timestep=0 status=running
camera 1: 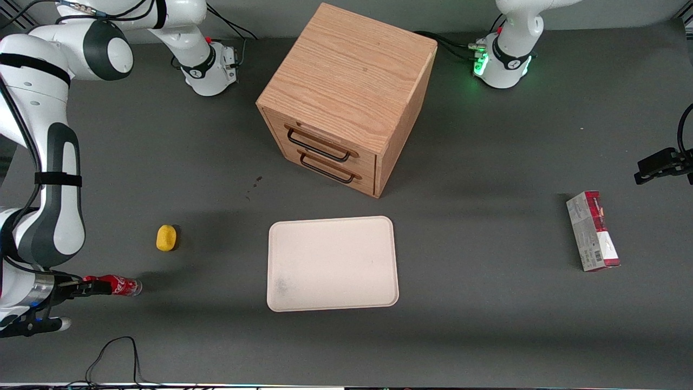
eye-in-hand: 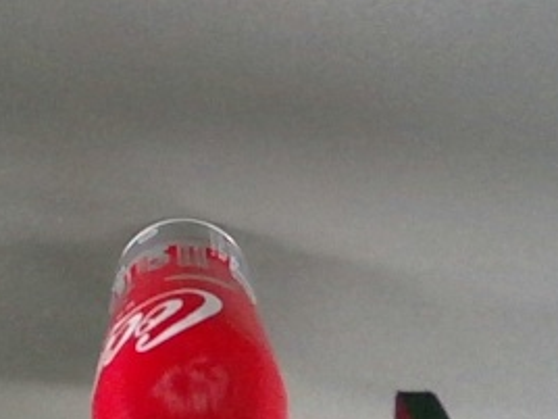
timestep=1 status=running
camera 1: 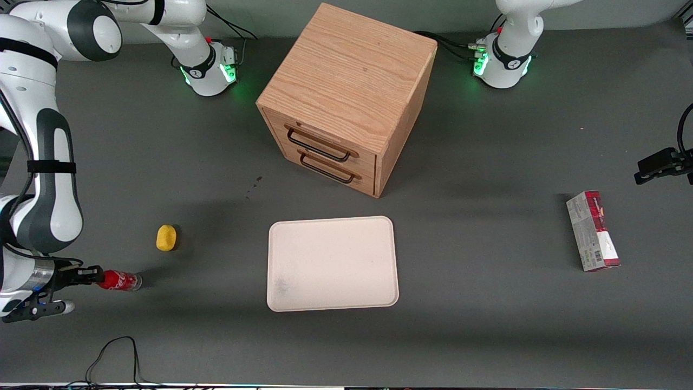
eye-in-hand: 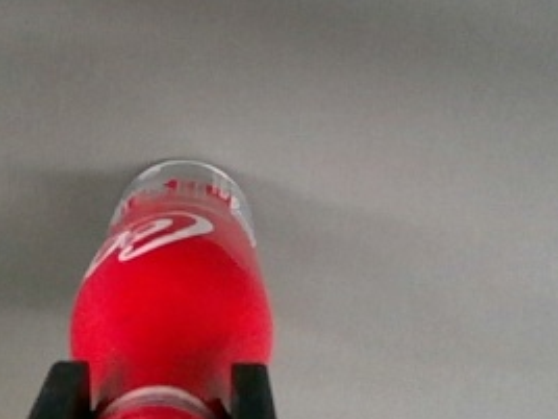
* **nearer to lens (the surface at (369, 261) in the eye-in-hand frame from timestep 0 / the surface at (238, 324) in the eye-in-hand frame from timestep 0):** the surface at (238, 324) in the eye-in-hand frame from timestep 0
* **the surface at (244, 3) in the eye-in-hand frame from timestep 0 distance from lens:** 29.0 cm
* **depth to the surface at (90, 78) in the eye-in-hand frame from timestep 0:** 28.8 cm
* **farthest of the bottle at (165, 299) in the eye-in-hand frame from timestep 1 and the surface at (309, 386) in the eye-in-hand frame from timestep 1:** the surface at (309, 386) in the eye-in-hand frame from timestep 1
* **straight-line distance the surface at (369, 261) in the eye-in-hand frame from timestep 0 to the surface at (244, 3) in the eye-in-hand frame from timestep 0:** 11.1 cm
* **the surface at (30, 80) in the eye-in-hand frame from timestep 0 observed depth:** 28.5 cm
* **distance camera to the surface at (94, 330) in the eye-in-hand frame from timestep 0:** 31.1 cm
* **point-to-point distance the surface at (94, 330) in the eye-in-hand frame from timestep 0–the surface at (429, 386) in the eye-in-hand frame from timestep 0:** 13.6 cm
